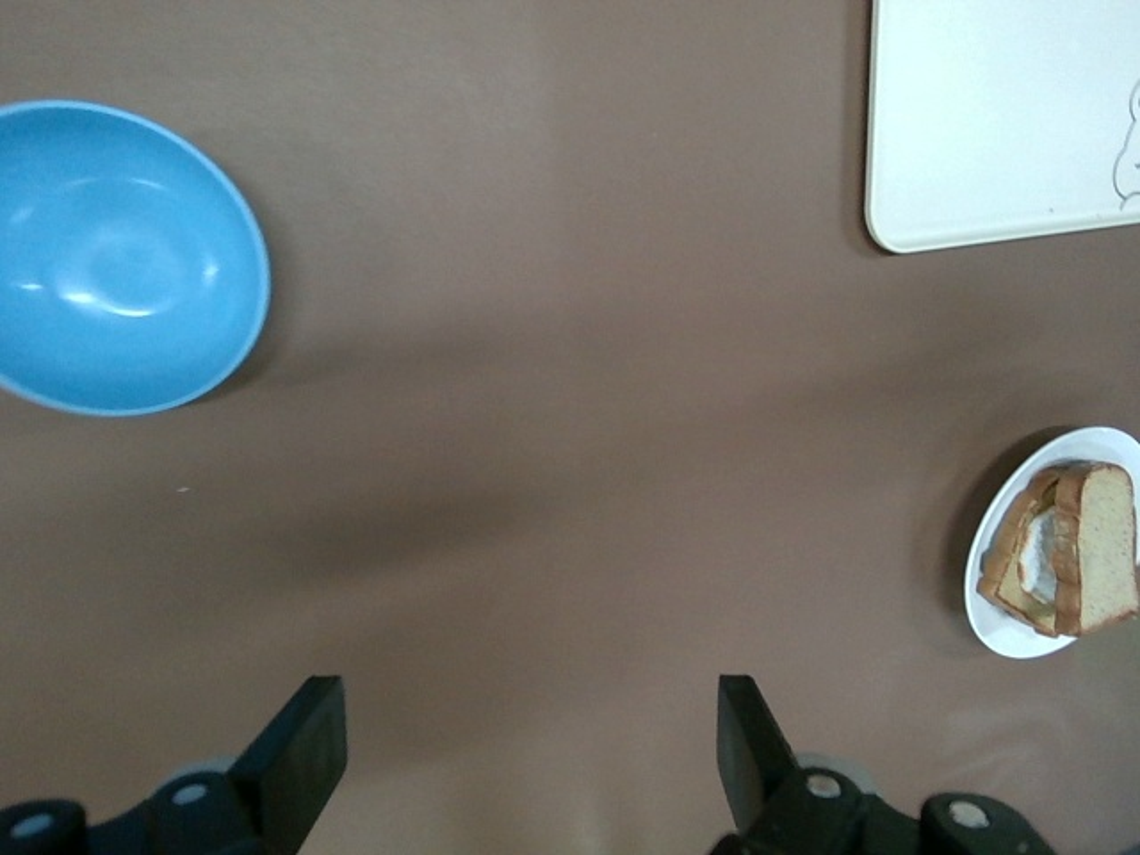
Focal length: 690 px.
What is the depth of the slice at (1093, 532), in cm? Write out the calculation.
Real size: about 14.0 cm
Opposite edges: (1090, 463), (1098, 627)
Size in pixels = sqrt((1098 - 1090)^2 + (627 - 463)^2) = 164 px
Distance from the camera = focal length * real size / size in pixels = 690 * 14.0 / 164 = 58.9 cm
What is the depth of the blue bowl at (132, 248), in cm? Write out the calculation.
Real size: about 13.1 cm
Opposite edges: (134, 116), (134, 414)
Size in pixels = 414 - 116 = 298 px
Distance from the camera = focal length * real size / size in pixels = 690 * 13.1 / 298 = 30.3 cm
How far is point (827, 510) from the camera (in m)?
0.546
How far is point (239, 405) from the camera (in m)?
0.382
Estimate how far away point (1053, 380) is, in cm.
59.3
